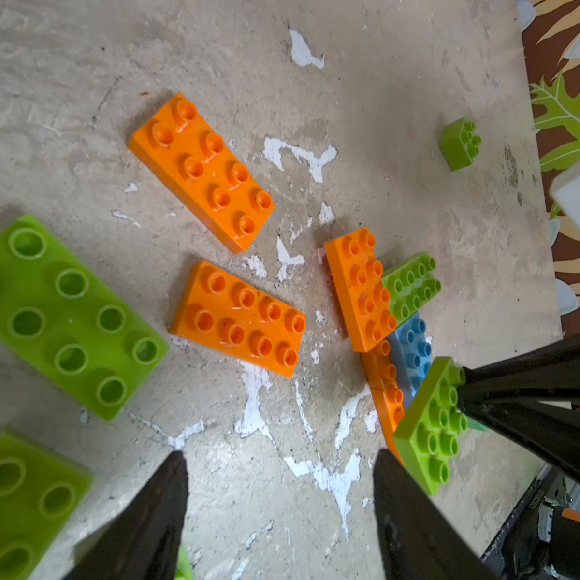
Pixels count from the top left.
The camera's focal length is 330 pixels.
Laterally, the small lime square seen at (x=461, y=143) lies away from the gripper tips by 164mm right.
The fingertips would draw level with the small lime square seen at (x=461, y=143) after a forward move of 261mm.
To point straight at the small lime square seen at (x=461, y=143), the robot's hand shifts in its camera picture up.
